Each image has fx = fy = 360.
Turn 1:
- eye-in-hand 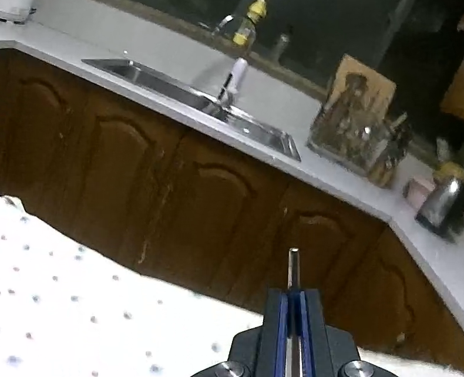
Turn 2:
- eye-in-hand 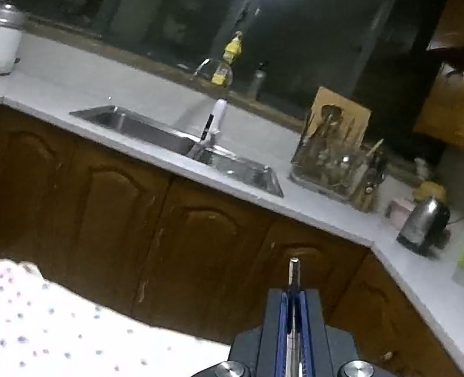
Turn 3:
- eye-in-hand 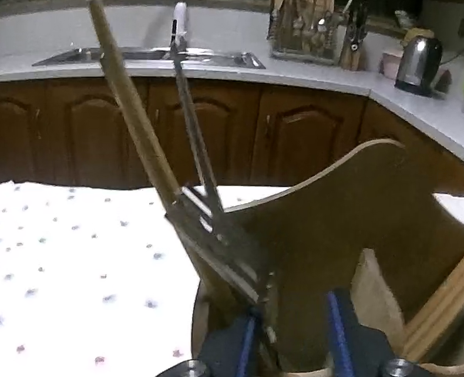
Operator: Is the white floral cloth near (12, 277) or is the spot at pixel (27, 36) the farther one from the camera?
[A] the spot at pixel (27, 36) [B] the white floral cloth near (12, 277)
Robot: A
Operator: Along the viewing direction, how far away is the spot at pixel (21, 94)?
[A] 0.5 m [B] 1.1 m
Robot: B
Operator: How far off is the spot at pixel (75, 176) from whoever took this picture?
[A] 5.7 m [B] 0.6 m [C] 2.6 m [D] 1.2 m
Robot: D
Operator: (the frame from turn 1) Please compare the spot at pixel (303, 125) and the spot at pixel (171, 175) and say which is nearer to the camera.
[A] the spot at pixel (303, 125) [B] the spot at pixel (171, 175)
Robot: B
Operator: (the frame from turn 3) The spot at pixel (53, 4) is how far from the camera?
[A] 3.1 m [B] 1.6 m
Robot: B
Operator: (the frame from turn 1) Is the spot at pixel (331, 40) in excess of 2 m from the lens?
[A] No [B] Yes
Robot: A
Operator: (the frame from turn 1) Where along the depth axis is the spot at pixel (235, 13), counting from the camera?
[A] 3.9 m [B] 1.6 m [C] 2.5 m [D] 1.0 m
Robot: B
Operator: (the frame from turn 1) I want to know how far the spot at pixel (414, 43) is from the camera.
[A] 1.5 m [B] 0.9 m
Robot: A
